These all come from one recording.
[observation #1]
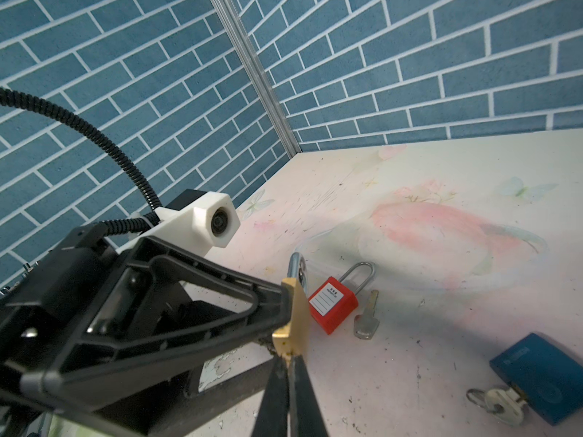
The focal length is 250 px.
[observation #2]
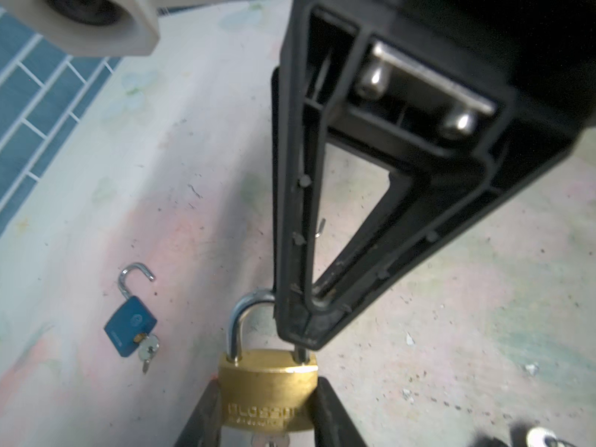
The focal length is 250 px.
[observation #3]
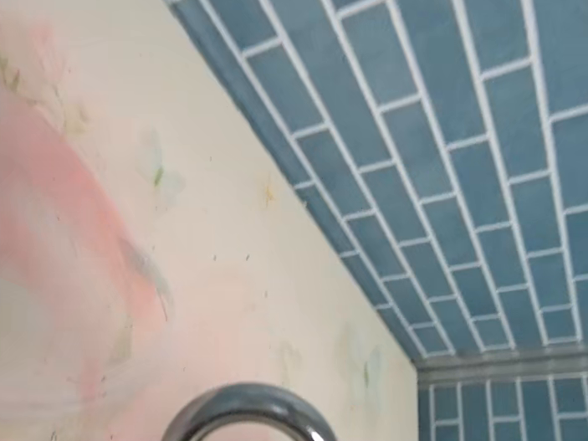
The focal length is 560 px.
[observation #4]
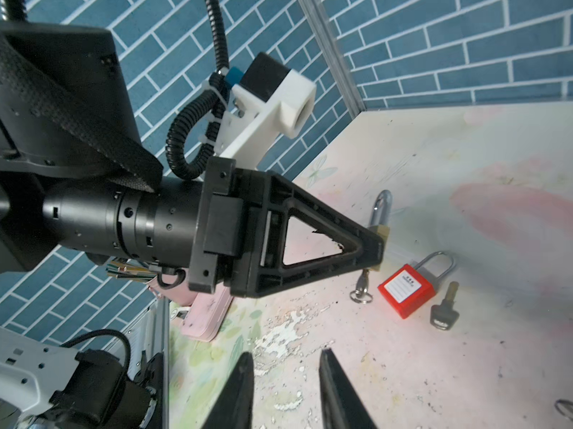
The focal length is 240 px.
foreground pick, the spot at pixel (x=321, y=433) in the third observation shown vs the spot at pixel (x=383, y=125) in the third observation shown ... the spot at pixel (x=321, y=433) in the third observation shown
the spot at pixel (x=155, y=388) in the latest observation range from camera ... 41.2 centimetres
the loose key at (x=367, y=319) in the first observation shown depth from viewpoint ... 24.4 centimetres
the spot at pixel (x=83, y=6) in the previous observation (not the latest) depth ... 32.0 centimetres
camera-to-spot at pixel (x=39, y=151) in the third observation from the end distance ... 37.2 centimetres
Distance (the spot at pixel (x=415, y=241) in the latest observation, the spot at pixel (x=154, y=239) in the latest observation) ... 31.2 centimetres
